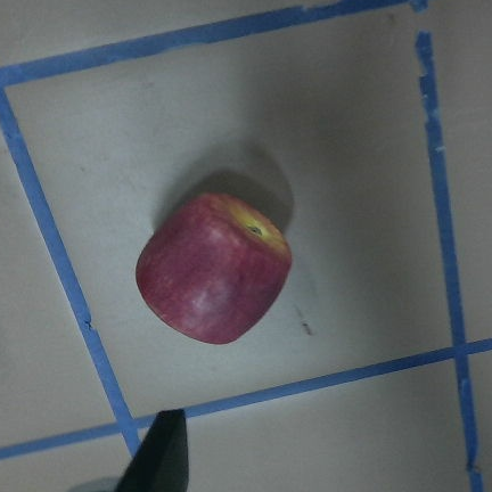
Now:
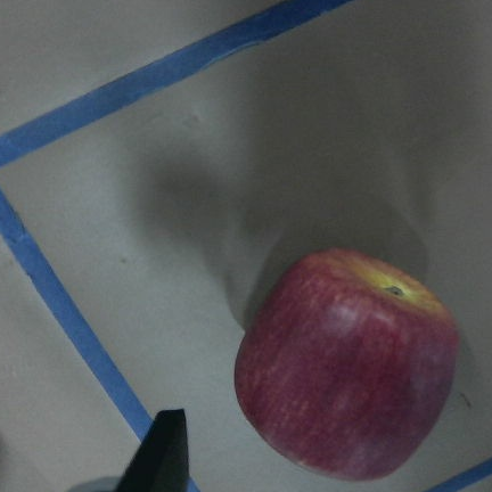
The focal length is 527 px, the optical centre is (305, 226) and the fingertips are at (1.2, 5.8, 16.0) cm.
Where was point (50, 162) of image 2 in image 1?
[45, 90]
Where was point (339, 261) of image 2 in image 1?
[222, 201]
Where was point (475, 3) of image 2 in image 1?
[358, 50]
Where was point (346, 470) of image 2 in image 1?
[189, 328]
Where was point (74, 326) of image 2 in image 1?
[39, 206]
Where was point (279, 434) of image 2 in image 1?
[153, 296]
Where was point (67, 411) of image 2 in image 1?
[21, 265]
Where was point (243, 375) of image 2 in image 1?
[141, 258]
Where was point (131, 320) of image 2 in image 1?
[79, 212]
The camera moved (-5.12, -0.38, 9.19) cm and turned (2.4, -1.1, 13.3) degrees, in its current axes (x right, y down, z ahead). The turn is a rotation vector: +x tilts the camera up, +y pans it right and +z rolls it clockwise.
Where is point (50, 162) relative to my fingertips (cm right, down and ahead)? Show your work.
In image 1: (45, 90)
Lens distortion: small, but there's too little parallax to triangulate reliably
Depth: about 19.1 cm
Right of the camera = (x - centre x) * depth / focal length = (50 - 305) * 19.1 / 527 = -9.2 cm
Down from the camera = (y - centre y) * depth / focal length = (162 - 226) * 19.1 / 527 = -2.3 cm
From the fingertips = (right, down, depth) - fingertips = (-9.2, -2.3, 19.1) - (1.2, 5.8, 16.0) = (-10.4, -8.1, 3.1) cm
Between the fingers? no
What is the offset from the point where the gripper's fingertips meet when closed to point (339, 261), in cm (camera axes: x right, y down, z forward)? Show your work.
In image 1: (222, 201)
Lens distortion: small
Without the rotation = (222, 201) rotated by (-2.4, 1.1, -13.3) degrees = (231, 241)
Shift in x = 231 - 339 = -108 px
Pixels from centre = 231 - 305 = -74 px
Depth = (focal length * move right - pixels from centre * move ahead) / shift = (527 * (-5.12) - (-74) * 9.19) / (-108) = (-2698.24 - (-680.06)) / (-108) = -2018.18 / (-108) = 18.7 cm
Right of the camera = (x - centre x) * depth / focal length = (339 - 305) * 18.7 / 527 = 1.2 cm
Down from the camera = (y - centre y) * depth / focal length = (261 - 226) * 18.7 / 527 = 1.2 cm
From the fingertips = (right, down, depth) - fingertips = (1.2, 1.2, 18.7) - (1.2, 5.8, 16.0) = (0.0, -4.6, 2.7) cm
Between the fingers? no
